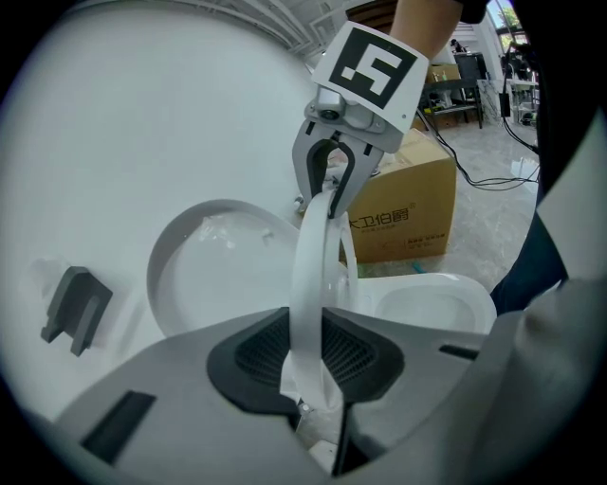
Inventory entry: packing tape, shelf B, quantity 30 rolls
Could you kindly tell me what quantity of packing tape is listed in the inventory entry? The entry lists 30 rolls of packing tape.
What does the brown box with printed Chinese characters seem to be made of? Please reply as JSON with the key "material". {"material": "cardboard"}
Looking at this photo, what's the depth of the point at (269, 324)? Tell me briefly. About 0.071 m.
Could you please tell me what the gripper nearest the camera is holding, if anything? It is holding a smooth white object with a curved edge, seen nearly edge-on.
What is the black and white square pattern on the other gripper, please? A fiducial marker
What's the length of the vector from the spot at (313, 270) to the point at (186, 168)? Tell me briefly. Straight line: 0.514 m.
